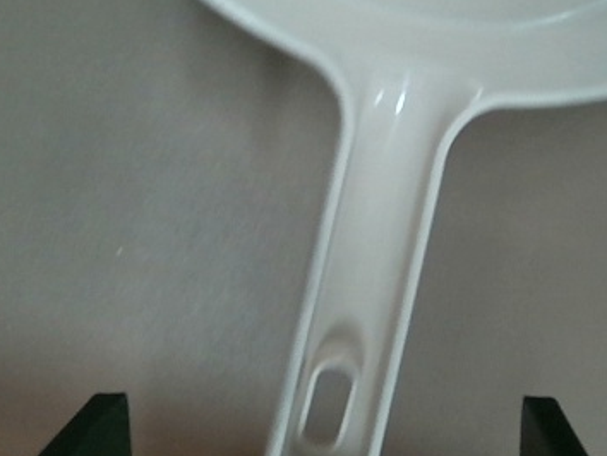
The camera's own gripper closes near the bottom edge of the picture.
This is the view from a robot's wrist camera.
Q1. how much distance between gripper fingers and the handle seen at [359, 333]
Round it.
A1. Roughly 3 centimeters.

